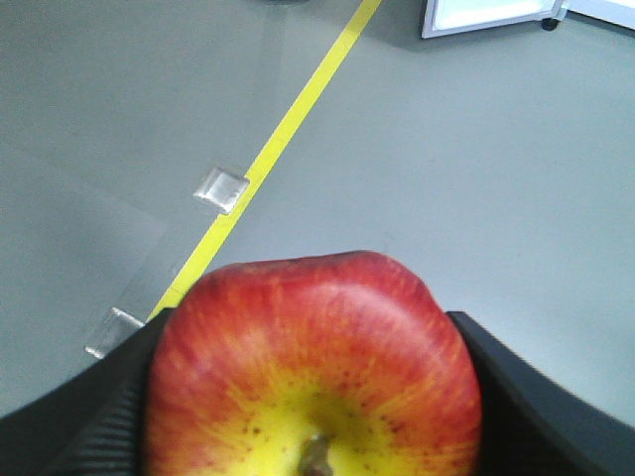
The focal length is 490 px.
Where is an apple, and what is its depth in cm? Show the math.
Location: (318, 366)
Edge pixels: (152, 363), (471, 363)
Size in pixels = 471 - 152 = 319 px
Physical size ≈ 6.6 cm
Depth = focal length * physical size / size in pixels = 490 * 6.6 / 319 = 10.1 cm
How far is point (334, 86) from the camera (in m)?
1.406
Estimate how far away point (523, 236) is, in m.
1.161
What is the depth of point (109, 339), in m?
1.145
